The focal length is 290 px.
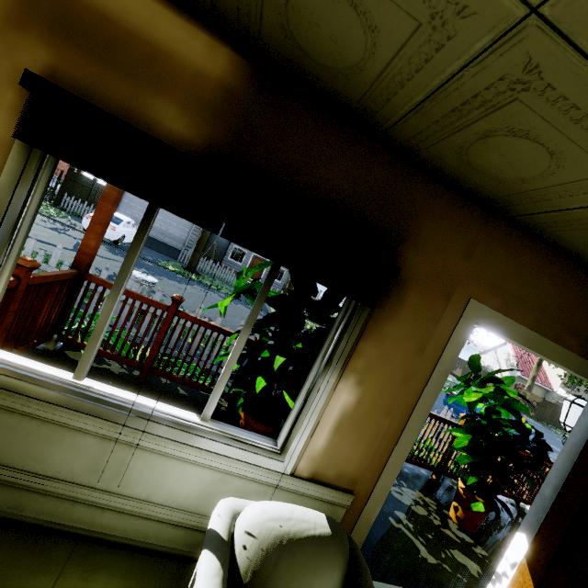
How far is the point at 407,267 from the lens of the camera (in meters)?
1.85

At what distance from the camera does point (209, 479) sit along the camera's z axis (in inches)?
70.6

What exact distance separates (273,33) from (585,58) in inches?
45.4

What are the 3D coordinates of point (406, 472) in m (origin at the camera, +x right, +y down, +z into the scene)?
(1.63, 2.59, 4.27)

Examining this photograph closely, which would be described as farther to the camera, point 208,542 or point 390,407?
point 390,407

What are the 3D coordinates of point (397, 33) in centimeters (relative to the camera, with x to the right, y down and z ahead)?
(37, -93, 105)

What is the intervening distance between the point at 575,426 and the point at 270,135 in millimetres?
3302

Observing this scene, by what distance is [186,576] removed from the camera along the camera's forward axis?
1729mm

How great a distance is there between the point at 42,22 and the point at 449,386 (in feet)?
83.4

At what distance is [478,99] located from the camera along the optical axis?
116cm

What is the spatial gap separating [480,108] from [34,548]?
118 inches

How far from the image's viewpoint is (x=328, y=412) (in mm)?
1889

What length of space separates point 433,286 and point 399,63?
1229 mm

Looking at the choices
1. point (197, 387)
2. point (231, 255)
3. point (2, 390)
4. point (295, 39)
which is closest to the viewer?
point (295, 39)

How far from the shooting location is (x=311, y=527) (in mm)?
1314

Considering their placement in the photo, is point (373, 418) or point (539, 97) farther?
point (373, 418)

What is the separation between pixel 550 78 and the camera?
3.15 ft

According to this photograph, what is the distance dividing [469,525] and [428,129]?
434 centimetres

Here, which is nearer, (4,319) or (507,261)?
(507,261)

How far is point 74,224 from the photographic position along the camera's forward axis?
1548 cm

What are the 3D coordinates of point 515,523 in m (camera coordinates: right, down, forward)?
(3.25, 3.35, 4.30)

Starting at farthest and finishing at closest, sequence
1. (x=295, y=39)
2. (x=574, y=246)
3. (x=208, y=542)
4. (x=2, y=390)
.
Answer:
(x=574, y=246) > (x=2, y=390) > (x=295, y=39) > (x=208, y=542)

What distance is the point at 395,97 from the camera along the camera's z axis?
1.35m
